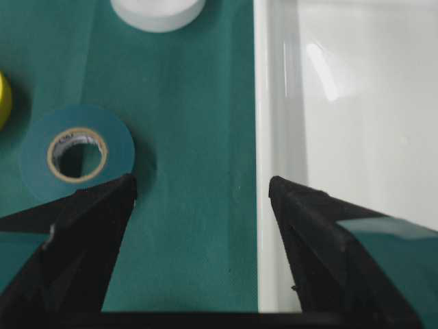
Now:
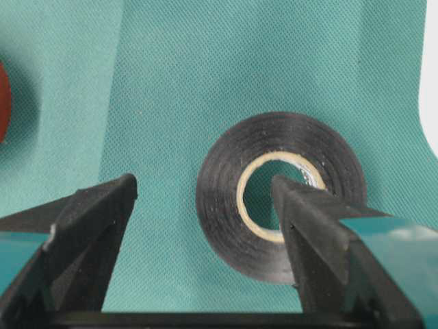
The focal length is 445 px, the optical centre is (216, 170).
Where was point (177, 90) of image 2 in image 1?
hidden
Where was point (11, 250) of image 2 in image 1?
on the gripper
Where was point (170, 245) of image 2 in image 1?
out of view
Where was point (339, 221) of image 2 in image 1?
on the gripper
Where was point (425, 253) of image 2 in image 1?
on the gripper
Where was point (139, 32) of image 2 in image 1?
hidden
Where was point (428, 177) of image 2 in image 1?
out of view
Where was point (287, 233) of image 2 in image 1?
on the gripper
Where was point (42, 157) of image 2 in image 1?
out of view
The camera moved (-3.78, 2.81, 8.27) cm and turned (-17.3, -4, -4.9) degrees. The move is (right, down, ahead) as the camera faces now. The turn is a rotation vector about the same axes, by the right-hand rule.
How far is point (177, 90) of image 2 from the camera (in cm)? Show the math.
Same point in image 1: hidden, so can't triangulate
Estimated depth ~ 20.1 cm
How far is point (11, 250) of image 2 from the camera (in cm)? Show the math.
Same point in image 1: it moves with the camera, so can't triangulate
Estimated depth ~ 8.3 cm
